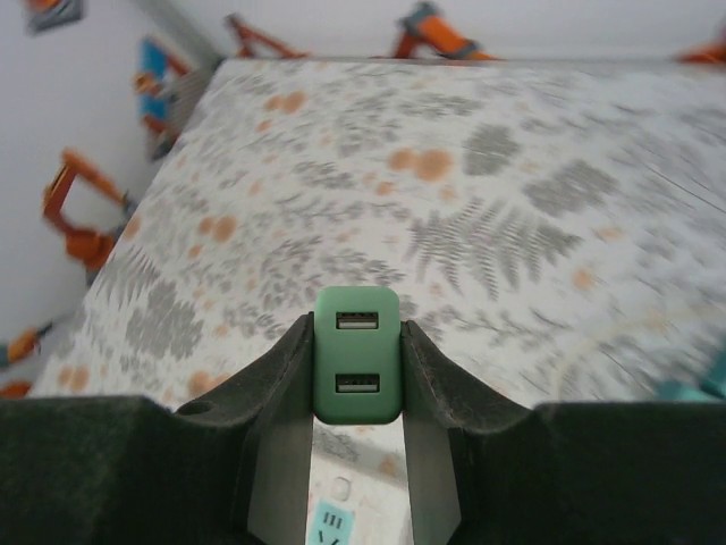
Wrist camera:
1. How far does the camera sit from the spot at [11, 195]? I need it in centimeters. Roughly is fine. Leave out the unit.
65
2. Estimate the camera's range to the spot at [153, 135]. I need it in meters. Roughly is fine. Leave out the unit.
0.79
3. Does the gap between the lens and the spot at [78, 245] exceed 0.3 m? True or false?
True.
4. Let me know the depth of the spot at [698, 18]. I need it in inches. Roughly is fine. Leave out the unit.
14
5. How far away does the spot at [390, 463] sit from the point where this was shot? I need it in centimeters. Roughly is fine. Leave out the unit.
38
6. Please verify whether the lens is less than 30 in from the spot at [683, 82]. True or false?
True.
